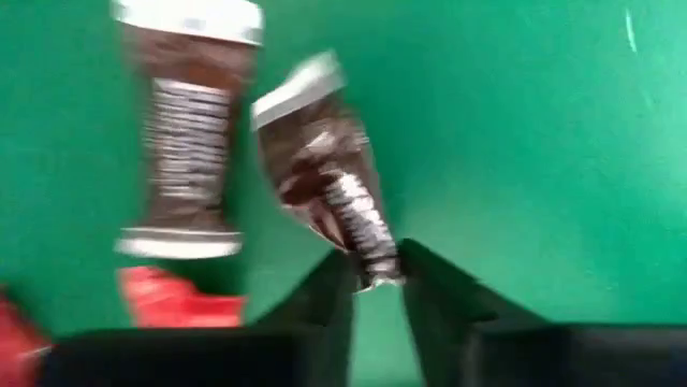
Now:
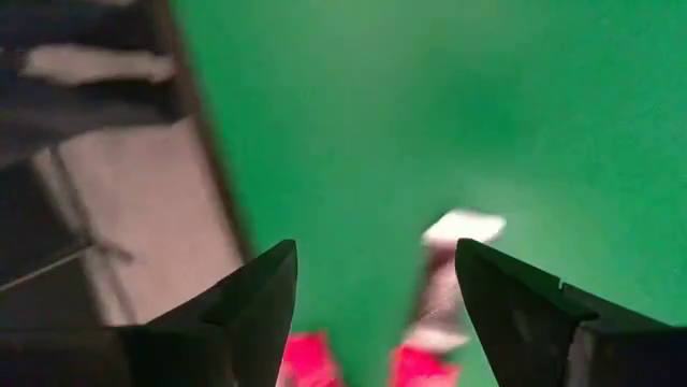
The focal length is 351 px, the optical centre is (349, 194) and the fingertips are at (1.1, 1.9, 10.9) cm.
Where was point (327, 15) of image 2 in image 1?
out of view
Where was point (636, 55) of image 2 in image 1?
out of view
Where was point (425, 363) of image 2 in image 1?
[182, 288]
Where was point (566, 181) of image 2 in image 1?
out of view
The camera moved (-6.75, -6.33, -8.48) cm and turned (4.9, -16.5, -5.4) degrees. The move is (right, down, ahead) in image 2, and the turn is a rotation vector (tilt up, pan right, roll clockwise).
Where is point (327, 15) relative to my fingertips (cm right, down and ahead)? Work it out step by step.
Match in image 1: out of view, so can't triangulate
Depth by eye ≈ 17.9 cm
Right of the camera = (x − centre x) × depth ÷ focal length = (327 − 349) × 17.9 ÷ 351 = -1.1 cm
Down from the camera = (y − centre y) × depth ÷ focal length = (15 − 194) × 17.9 ÷ 351 = -9.1 cm
Offset = (right, down, depth) − fingertips = (-1.1, -9.1, 17.9) − (1.1, 1.9, 10.9) = (-2.2, -11.0, 7.0) cm
Would the fingertips close on that exact spot? no
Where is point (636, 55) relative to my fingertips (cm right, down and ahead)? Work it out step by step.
Match in image 1: out of view, so can't triangulate
Depth by eye ≈ 14.6 cm
Right of the camera ≈ 12.1 cm
Down from the camera ≈ -5.9 cm
Offset = (right, down, depth) − fingertips = (12.1, -5.9, 14.6) − (1.1, 1.9, 10.9) = (11.0, -7.8, 3.7) cm
Would the fingertips close on that exact spot? no
